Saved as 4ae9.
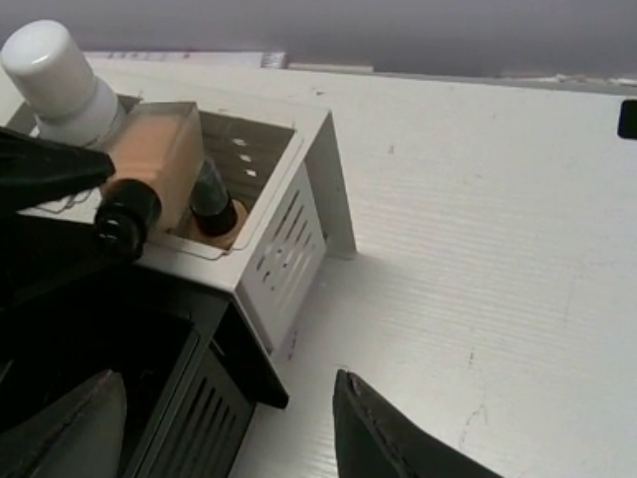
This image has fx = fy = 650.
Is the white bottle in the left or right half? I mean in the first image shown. Left
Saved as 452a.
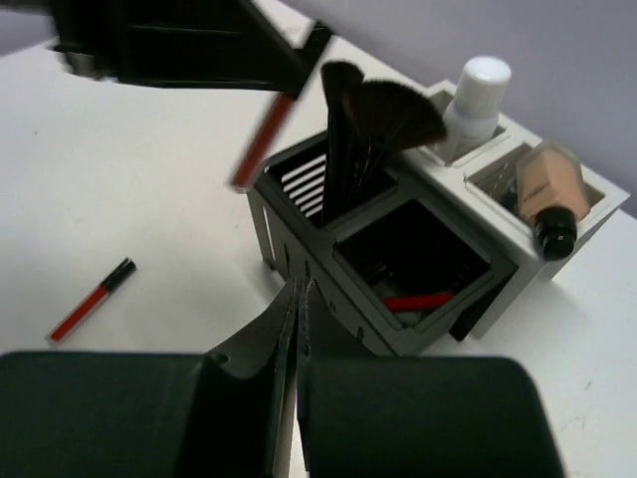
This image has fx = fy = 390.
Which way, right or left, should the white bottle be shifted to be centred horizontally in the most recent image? Left
